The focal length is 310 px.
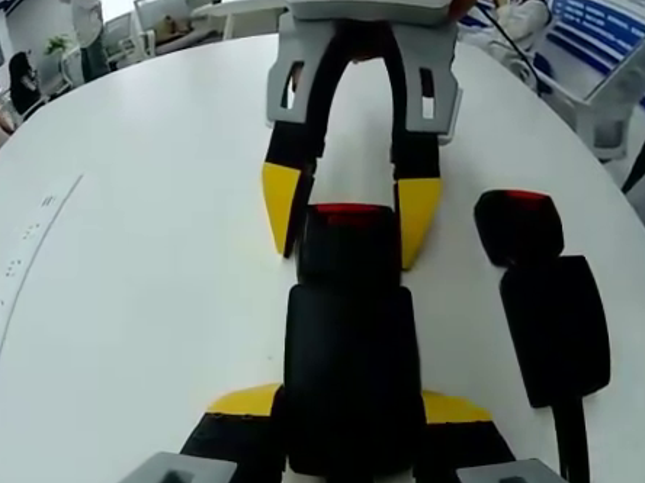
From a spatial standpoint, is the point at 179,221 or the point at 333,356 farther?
the point at 179,221

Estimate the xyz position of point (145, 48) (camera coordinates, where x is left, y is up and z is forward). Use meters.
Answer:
(1.440, 1.542, 1.816)

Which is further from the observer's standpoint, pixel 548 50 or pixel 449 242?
pixel 548 50

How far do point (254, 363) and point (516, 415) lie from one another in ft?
0.41

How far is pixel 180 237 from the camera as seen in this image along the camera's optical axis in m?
0.18

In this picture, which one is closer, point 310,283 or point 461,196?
point 310,283

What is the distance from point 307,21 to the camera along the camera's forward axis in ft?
0.45

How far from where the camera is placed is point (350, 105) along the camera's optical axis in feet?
0.95

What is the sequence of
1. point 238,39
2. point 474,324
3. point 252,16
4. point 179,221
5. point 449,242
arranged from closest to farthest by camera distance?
point 474,324, point 449,242, point 179,221, point 238,39, point 252,16

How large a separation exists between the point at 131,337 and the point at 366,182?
179 millimetres

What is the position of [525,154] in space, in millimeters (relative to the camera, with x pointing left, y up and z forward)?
(-189, 84, 237)

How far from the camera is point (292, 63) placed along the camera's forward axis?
5.80 inches

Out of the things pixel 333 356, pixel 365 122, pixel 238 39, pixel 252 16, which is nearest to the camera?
pixel 333 356

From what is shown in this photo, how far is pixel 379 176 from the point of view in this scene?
214 mm

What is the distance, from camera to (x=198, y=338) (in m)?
0.14

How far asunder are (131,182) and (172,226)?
0.09 meters

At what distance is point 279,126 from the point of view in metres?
0.15

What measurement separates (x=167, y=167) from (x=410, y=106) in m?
0.20

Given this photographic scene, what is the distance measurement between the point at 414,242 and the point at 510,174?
0.14 m

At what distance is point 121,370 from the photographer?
128mm

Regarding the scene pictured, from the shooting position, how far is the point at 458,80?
0.35 m

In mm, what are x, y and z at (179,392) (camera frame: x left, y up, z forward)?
(69, -70, 123)

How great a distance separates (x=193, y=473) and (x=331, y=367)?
0.198 ft
